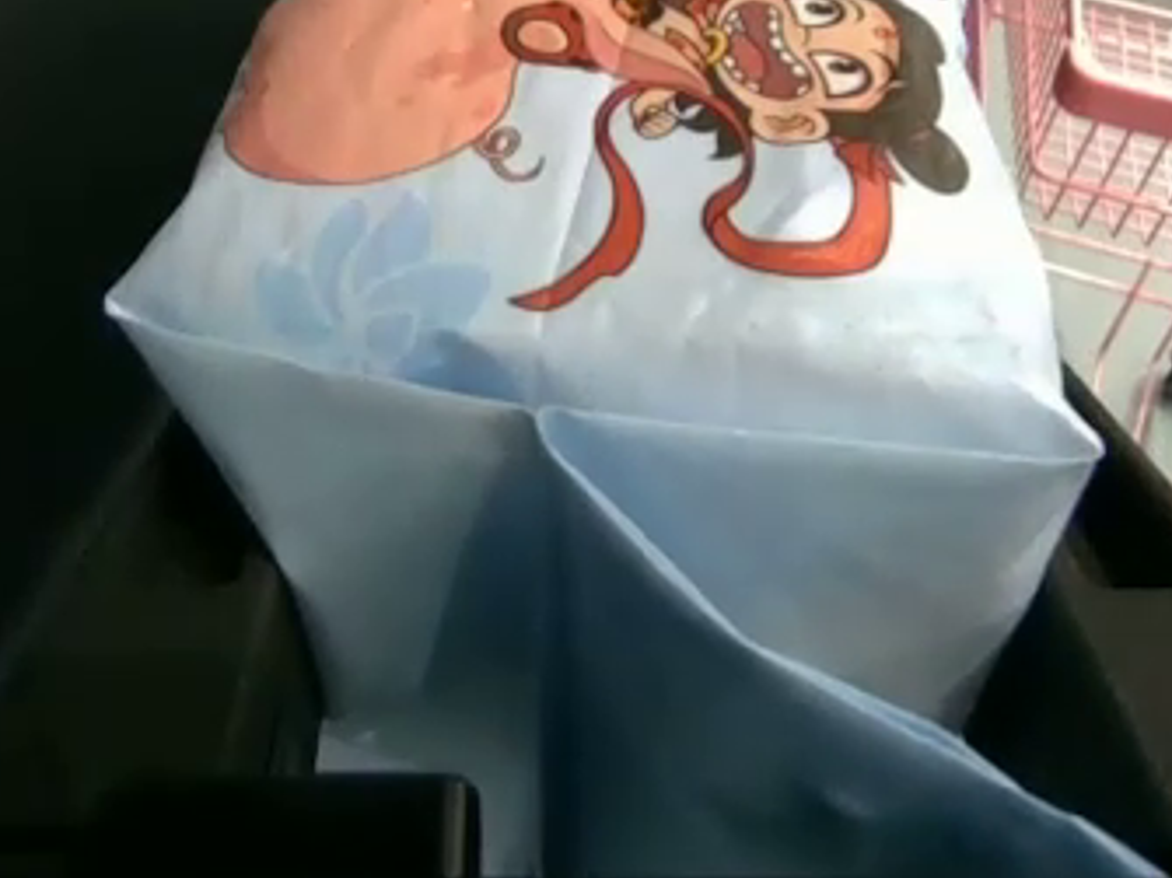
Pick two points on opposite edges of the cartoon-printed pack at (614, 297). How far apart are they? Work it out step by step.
Actual size ~ 6.1 cm
Opposite edges: (154, 367), (1026, 235)
Apparent size = sqrt((1026 - 154)**2 + (367 - 235)**2) = 882 px
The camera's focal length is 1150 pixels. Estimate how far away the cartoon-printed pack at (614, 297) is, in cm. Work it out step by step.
Distance = focal length * actual size / apparent size = 1150 * 6.1 / 882 = 8.0 cm
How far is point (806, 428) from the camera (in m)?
0.071
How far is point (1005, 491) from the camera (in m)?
0.071
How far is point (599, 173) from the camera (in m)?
0.082
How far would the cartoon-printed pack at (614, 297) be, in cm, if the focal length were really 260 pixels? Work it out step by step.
Distance = focal length * actual size / apparent size = 260 * 6.1 / 882 = 1.8 cm
